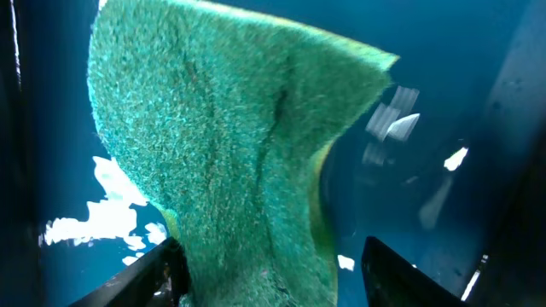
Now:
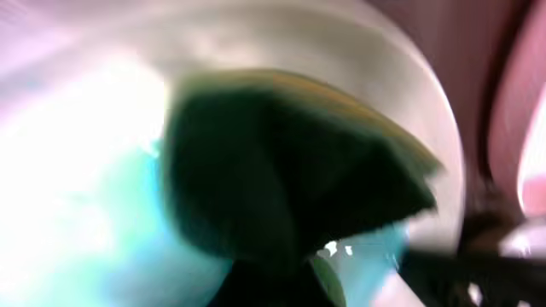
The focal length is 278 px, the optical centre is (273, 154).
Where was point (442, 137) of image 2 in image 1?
out of view
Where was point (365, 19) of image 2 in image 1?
out of view
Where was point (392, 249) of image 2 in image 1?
out of view
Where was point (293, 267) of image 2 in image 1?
on the gripper
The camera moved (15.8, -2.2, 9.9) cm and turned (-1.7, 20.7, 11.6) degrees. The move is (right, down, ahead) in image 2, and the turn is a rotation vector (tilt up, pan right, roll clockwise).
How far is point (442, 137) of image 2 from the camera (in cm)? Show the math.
Same point in image 1: out of view, so can't triangulate
Depth by eye ≈ 13.3 cm
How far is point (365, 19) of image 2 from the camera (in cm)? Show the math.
Same point in image 1: out of view, so can't triangulate
Depth by eye ≈ 9.4 cm
